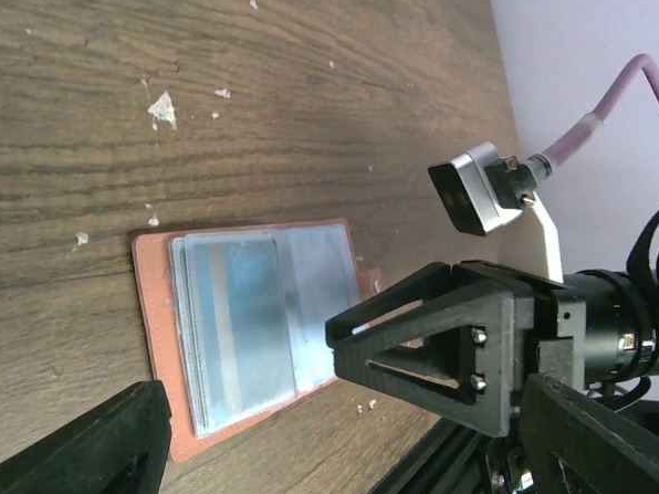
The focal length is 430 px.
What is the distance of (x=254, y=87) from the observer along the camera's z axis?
27.0cm

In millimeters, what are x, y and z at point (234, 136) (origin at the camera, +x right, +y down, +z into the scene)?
(-55, -64, 253)

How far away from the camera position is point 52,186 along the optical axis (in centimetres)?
17.8

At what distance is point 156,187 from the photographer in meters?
0.21

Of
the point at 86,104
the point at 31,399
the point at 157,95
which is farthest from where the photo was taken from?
the point at 157,95

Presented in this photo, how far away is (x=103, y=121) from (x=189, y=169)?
0.148 ft

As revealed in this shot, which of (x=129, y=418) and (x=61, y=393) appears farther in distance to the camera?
(x=61, y=393)

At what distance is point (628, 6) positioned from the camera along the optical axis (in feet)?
2.00

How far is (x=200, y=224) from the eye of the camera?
0.748 ft

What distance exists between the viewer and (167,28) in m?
0.23

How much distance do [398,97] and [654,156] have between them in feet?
1.50

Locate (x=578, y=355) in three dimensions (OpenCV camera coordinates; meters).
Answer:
(0.102, 0.044, 0.173)

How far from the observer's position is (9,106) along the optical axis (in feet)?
0.56

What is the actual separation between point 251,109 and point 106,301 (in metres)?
0.14

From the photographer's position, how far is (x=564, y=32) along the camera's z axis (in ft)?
2.18

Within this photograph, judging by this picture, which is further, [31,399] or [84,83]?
[84,83]

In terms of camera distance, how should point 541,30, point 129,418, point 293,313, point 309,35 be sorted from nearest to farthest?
point 129,418 → point 293,313 → point 309,35 → point 541,30

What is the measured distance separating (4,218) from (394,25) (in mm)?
376

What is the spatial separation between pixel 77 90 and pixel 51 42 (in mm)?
21

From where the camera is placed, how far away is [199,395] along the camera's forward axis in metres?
0.20

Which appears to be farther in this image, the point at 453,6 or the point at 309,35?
the point at 453,6

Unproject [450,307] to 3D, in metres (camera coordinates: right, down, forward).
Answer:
(0.051, 0.026, 0.182)

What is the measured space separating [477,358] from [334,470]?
0.14 m
